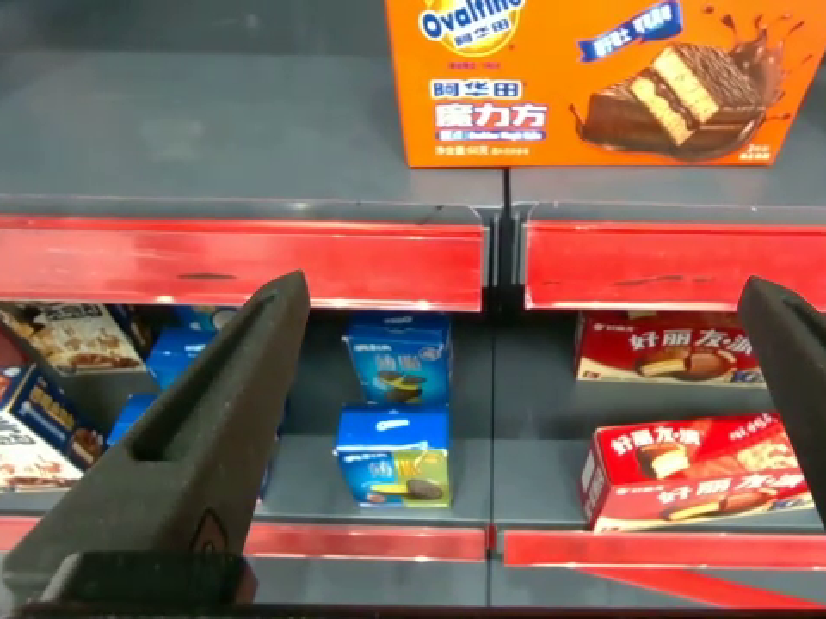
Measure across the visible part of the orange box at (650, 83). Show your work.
Physical size ≈ 17.1 cm
Edges: (396, 83), (809, 83)
Size in the image = 809 - 396 = 413 px
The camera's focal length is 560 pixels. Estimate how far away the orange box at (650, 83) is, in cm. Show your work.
Depth = focal length · physical size / size in the image = 560 · 17.1 / 413 = 23.2 cm
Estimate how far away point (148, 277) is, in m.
0.26
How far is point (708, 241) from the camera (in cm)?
24.2
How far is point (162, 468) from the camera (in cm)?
7.3
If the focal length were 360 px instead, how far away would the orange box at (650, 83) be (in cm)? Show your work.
Depth = focal length · physical size / size in the image = 360 · 17.1 / 413 = 14.9 cm
